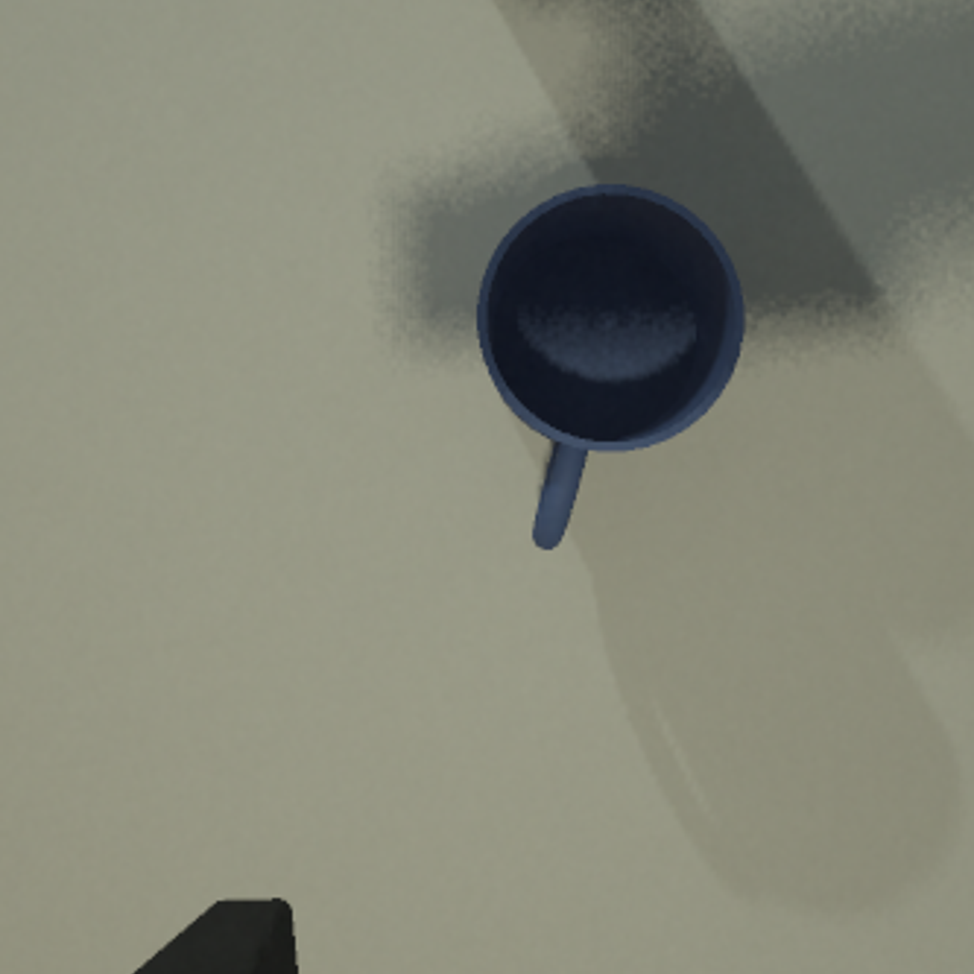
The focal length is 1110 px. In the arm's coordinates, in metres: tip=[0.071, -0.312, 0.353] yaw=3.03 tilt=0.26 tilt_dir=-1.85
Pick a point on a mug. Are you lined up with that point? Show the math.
Mug: at (606, 329)
Where the gripper would land: (560, 562)
Gap right in the image ≈ 0.020 m
Gap up in the image ≈ 0.089 m
Image right, in the arm's axes = (cos(yaw), sin(yaw)) = (cos(3.03), sin(3.03)) = (-0.994, 0.111)
Image up, in the arm's axes = (-sin(yaw), cos(yaw)) = (-0.111, -0.994)
Move = gap right × image right + gap up × image up = 0.020 × (-0.994, 0.111) + 0.089 × (-0.111, -0.994) = (-0.030, -0.086) m
Goal = tip + move = (0.071, -0.312) + (-0.030, -0.086) = (0.041, -0.398) m
Length of the move = √((-0.030)² + (-0.086)²) = 0.091 m
Lined up (within 0.02 m)? 0.091 ≥ 0.02, so no
